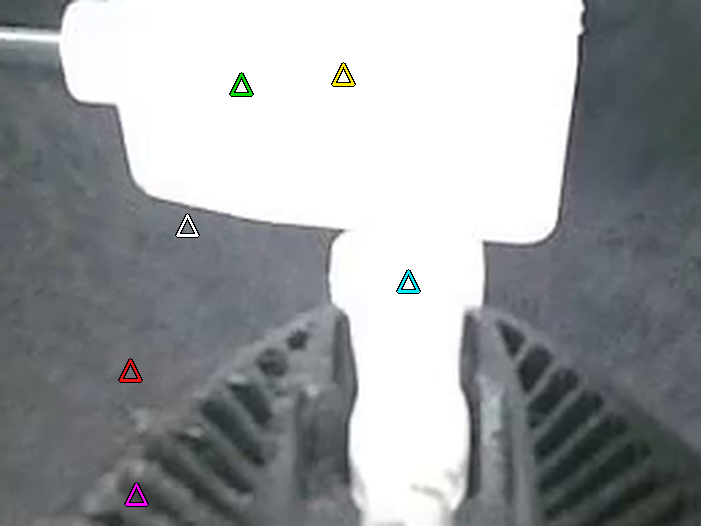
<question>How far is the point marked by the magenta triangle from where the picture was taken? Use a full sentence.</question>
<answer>The estimated depth of the point marked by the magenta triangle from the camera is 0.104 metres.</answer>
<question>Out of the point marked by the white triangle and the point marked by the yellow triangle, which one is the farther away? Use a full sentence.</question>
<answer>Checking the point marked by the white triangle against the point marked by the yellow triangle, the farther from the camera turns out to be the point marked by the white triangle.</answer>
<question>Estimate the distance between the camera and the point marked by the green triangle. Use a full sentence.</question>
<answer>The range from the camera to the point marked by the green triangle is 0.133 metres.</answer>
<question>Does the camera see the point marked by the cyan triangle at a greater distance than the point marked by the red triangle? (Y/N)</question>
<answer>N</answer>
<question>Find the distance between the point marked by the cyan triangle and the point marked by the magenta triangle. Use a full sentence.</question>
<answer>The vector from the point marked by the cyan triangle to the point marked by the magenta triangle has a length of 0.041 metres.</answer>
